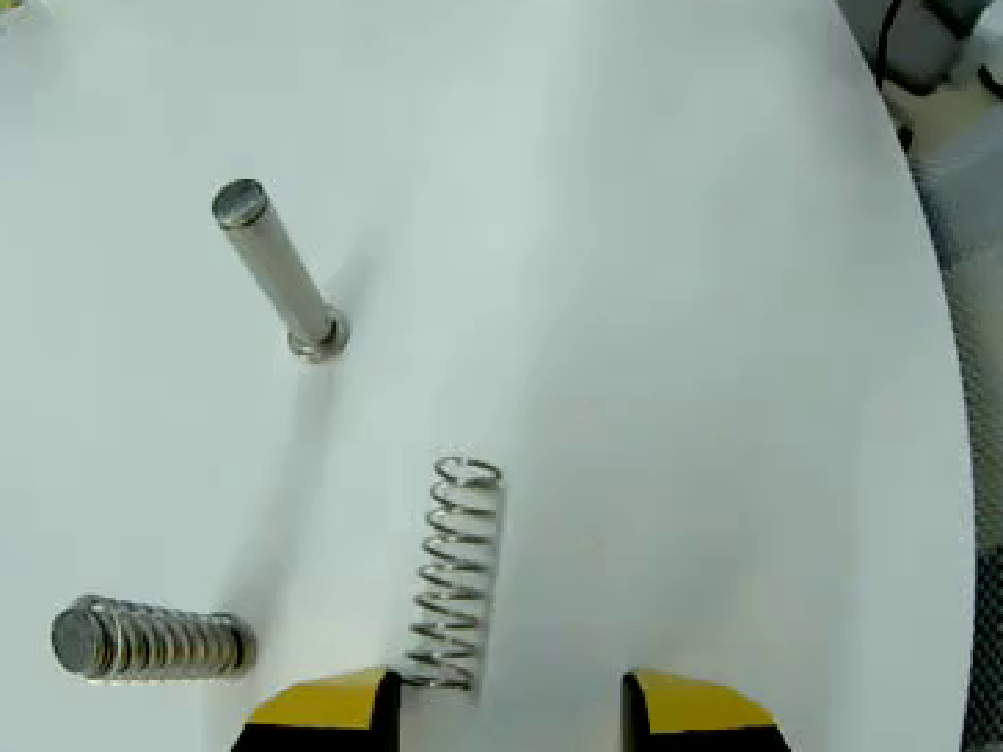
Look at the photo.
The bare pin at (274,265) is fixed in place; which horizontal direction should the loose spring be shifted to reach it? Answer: Left
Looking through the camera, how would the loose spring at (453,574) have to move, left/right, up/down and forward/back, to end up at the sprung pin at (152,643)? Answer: 5 cm left, 0 cm down, 5 cm back
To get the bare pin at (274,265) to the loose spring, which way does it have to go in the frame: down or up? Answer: Down
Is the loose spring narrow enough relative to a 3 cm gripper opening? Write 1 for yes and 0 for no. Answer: 1
